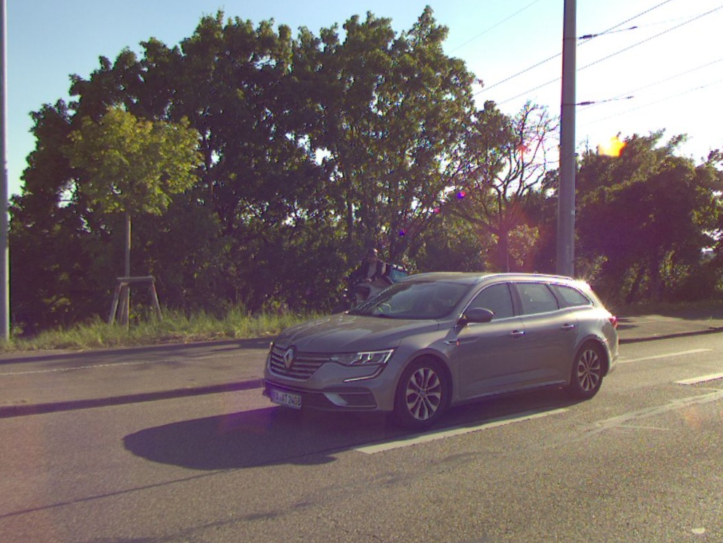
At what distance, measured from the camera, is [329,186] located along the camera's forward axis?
2345cm

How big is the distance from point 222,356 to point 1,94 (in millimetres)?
4801

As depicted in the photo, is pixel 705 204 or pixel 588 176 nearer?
pixel 705 204

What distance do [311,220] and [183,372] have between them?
18.7 metres

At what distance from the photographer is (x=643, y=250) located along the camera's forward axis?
2499 cm

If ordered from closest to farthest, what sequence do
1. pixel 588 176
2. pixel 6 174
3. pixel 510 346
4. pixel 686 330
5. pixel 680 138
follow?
pixel 510 346 < pixel 6 174 < pixel 686 330 < pixel 588 176 < pixel 680 138

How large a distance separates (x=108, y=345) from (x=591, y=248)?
2146cm

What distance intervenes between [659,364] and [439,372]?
6203mm

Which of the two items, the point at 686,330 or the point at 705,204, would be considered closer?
the point at 686,330

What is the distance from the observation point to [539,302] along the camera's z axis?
28.8ft

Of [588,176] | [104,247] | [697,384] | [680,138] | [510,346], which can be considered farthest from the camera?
[680,138]

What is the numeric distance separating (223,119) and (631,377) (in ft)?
41.6

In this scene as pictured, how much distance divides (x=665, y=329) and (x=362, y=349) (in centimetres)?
1279

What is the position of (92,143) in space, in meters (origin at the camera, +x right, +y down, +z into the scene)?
(-4.47, -2.04, 11.81)

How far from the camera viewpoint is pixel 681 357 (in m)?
12.5

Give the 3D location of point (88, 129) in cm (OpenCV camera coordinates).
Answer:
(-454, -227, 1181)

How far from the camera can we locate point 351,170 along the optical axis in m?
22.7

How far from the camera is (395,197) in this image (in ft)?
70.9

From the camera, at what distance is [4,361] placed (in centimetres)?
915

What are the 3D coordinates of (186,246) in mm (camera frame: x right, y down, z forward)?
(-3858, -522, 15775)

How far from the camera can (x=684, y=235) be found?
24868 millimetres

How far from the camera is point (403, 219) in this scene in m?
21.9
